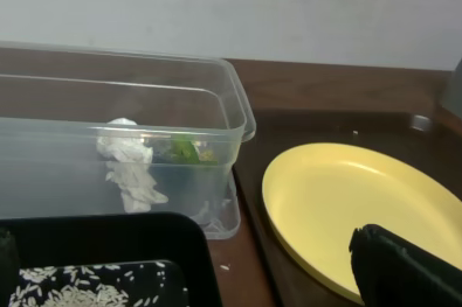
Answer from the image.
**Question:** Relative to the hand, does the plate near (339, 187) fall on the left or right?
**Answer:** right

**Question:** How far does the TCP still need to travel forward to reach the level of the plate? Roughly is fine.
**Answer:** 23 centimetres

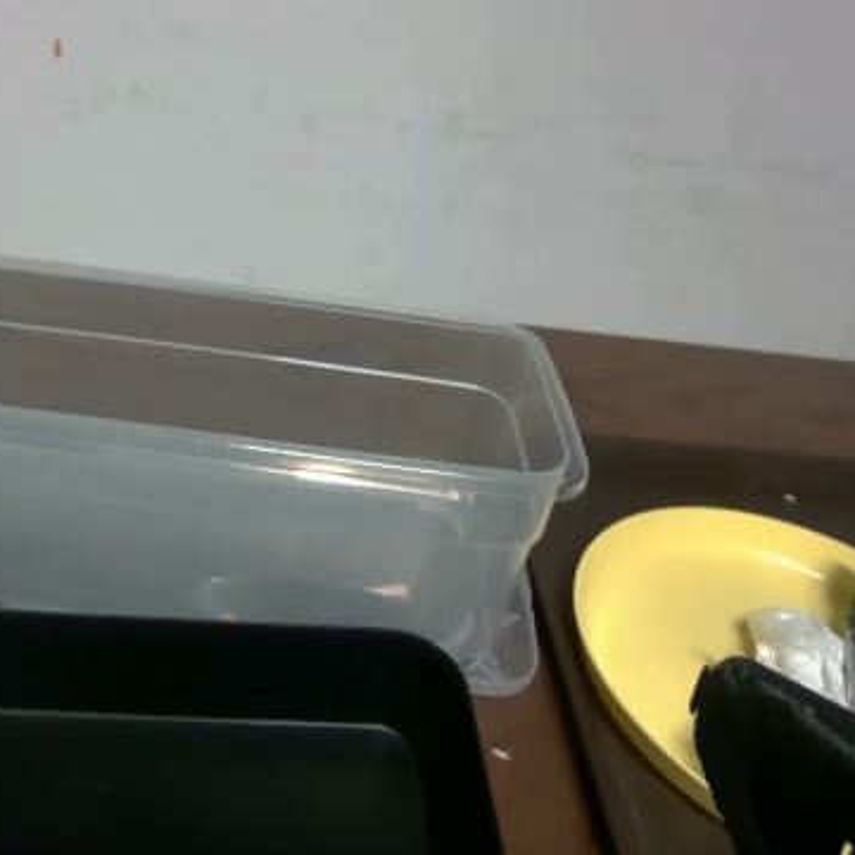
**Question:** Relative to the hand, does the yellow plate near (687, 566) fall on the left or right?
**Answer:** right

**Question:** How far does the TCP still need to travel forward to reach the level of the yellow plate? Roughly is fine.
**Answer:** 23 centimetres

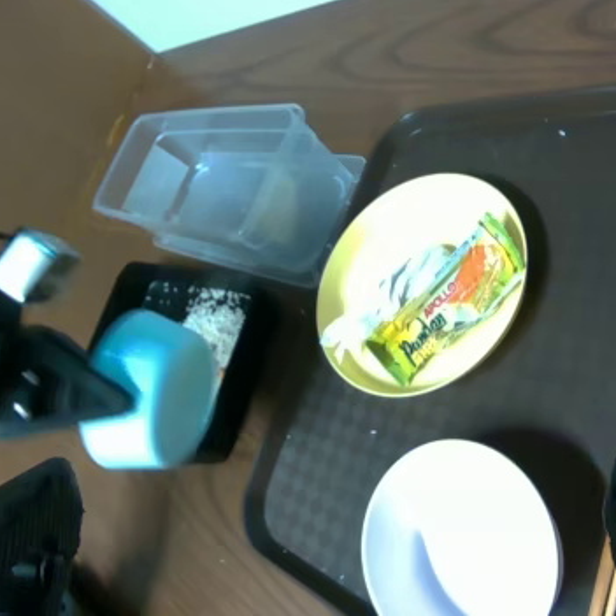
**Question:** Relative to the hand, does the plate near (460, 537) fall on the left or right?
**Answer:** right

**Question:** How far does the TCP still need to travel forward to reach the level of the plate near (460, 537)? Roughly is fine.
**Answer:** 19 centimetres

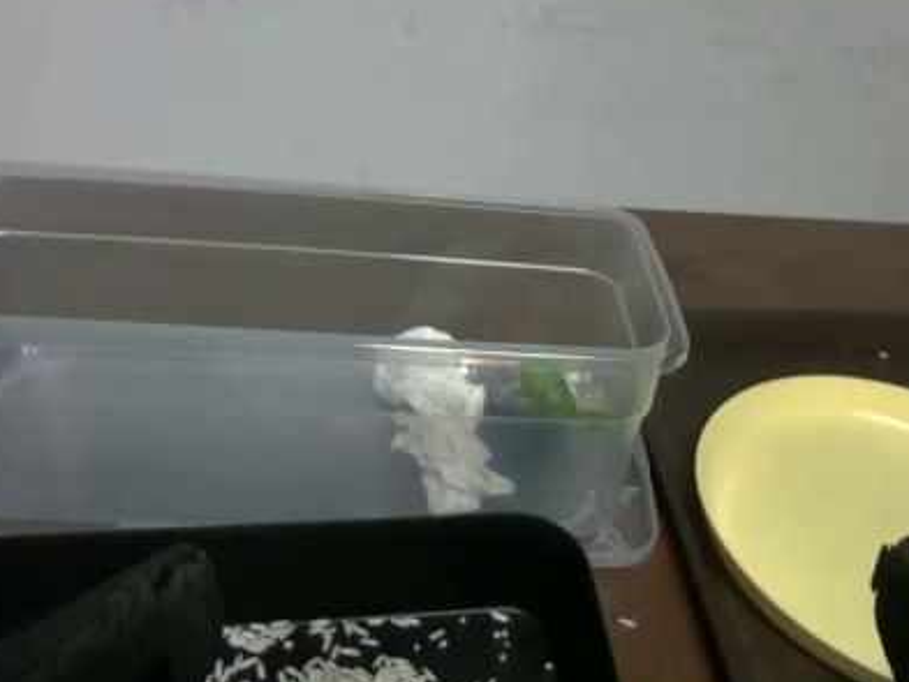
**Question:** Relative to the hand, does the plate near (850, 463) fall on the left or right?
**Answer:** right

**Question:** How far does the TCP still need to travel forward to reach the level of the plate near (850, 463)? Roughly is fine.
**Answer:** 23 centimetres

